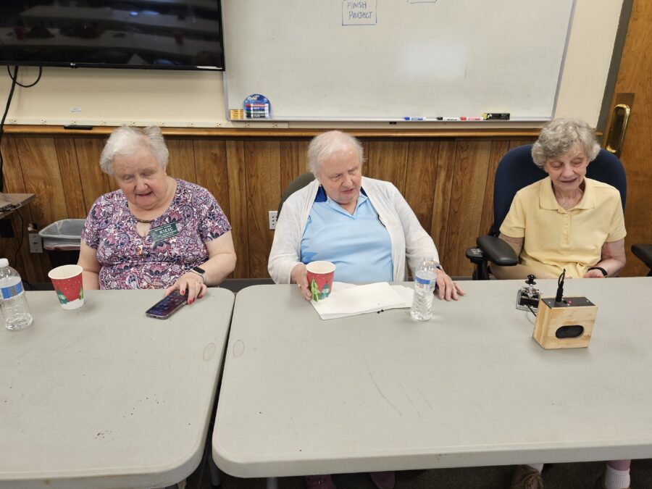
need width of the plastic water bottle near 424,290
Give it in metres. Answer: approx. 0.06 m
The red paper cup near 68,285: how long (metres)? Answer: approx. 0.13 m
What would the plastic water bottle near 424,290 measure tip to tip (metres)? Answer: approx. 0.18 m
Width across the wooden box near 564,322, please. Give it in metres. Answer: approx. 0.14 m
